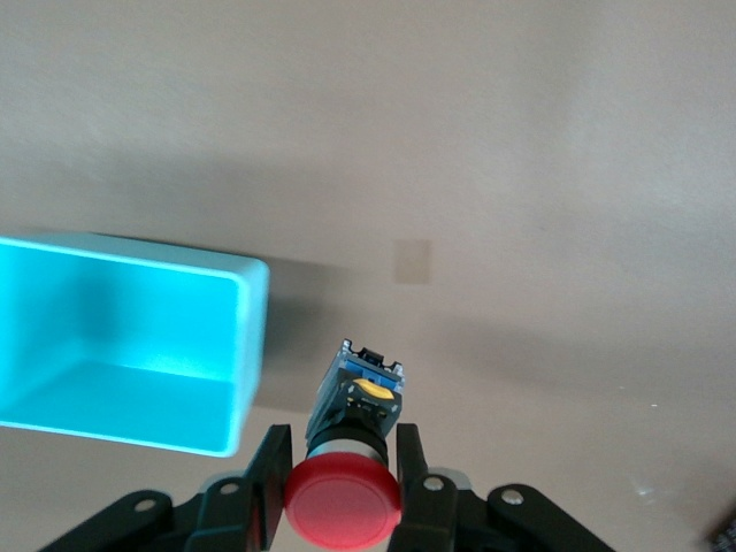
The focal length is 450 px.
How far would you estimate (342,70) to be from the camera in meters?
0.264

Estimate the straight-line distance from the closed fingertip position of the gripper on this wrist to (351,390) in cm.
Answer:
2.2

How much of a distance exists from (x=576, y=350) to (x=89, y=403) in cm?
31.7

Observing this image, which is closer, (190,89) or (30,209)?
(190,89)

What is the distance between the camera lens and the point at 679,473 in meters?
0.324

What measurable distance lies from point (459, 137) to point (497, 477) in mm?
245

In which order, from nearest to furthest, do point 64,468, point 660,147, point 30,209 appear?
1. point 660,147
2. point 30,209
3. point 64,468

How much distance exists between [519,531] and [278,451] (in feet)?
0.251

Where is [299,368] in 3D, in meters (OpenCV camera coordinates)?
(-0.051, 0.061, 0.313)

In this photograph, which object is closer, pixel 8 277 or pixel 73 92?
pixel 8 277

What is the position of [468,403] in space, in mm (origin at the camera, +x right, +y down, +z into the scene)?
(69, 86, 315)

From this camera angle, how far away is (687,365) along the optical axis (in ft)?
0.996

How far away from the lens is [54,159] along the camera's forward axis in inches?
11.10

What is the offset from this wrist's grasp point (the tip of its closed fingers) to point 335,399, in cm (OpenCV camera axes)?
(-0.3, -1.8, 0.0)

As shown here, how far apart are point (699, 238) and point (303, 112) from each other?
0.263 m

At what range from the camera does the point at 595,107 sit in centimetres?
26.5

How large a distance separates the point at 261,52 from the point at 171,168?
0.298 feet

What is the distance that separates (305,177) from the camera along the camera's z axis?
28.0 cm

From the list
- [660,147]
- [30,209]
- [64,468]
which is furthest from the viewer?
[64,468]

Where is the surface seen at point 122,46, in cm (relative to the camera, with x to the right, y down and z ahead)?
(-14.9, -14.0, 26.4)

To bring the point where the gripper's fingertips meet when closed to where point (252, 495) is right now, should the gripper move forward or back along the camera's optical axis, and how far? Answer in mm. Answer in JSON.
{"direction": "back", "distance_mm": 50}

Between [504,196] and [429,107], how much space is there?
71 mm

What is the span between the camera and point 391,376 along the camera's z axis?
0.192 m

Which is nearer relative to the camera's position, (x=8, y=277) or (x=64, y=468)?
(x=8, y=277)

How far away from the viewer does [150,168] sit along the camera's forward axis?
0.282 meters

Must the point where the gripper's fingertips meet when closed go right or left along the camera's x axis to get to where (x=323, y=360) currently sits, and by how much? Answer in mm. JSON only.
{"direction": "left", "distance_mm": 23}

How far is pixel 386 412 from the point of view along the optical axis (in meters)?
0.165
